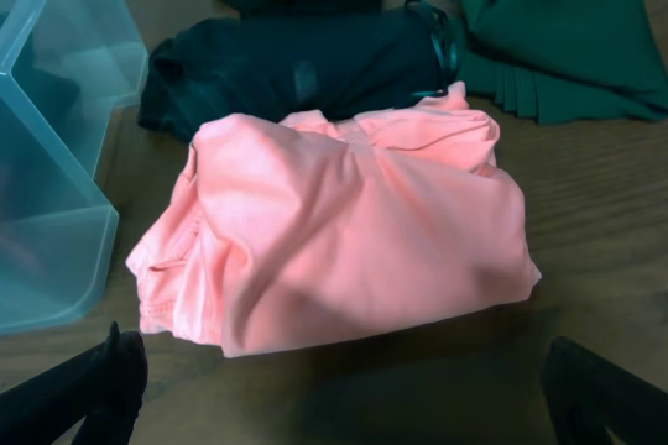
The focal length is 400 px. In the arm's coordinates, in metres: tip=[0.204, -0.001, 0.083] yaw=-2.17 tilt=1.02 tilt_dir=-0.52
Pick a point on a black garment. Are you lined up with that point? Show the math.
Black garment: pixel (298, 68)
Where the gripper would land if lowered straight down: (371, 421)
Error right in the image ≈ -0.035 m
Error up in the image ≈ 0.188 m
Image right, in the arm's axes = (cos(yaw), sin(yaw)) = (cos(-2.17), sin(-2.17)) = (-0.564, -0.826)
Image up, in the arm's axes = (-sin(yaw), cos(yaw)) = (0.826, -0.564)
Move = error right * image right + error up * image up = -0.035 * (-0.564, -0.826) + 0.188 * (0.826, -0.564) = (0.175, -0.077) m
Target = tip + move = (0.204, -0.001) + (0.175, -0.077) = (0.379, -0.078) m
Distance to move = sqrt(0.175^2 + (-0.077)^2) = 0.191 m
Lined up (within 0.02 m)? 0.191 >= 0.02, so no
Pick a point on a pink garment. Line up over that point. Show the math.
Pink garment: pixel (337, 223)
Where the gripper would land if lowered straight down: (371, 421)
Error right in the image ≈ -0.005 m
Error up in the image ≈ 0.056 m
Image right, in the arm's axes = (cos(yaw), sin(yaw)) = (cos(-2.17), sin(-2.17)) = (-0.564, -0.826)
Image up, in the arm's axes = (-sin(yaw), cos(yaw)) = (0.826, -0.564)
Move = error right * image right + error up * image up = -0.005 * (-0.564, -0.826) + 0.056 * (0.826, -0.564) = (0.049, -0.027) m
Target = tip + move = (0.204, -0.001) + (0.049, -0.027) = (0.253, -0.028) m
Distance to move = sqrt(0.049^2 + (-0.027)^2) = 0.056 m
Lined up before moving (within 0.02 m)? 0.056 >= 0.02, so no
